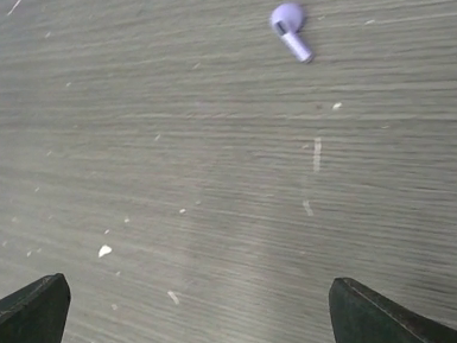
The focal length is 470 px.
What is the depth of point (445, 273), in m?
0.192
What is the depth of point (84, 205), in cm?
32.3
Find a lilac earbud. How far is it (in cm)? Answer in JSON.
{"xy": [287, 19], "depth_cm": 23.1}
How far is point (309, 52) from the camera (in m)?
0.231
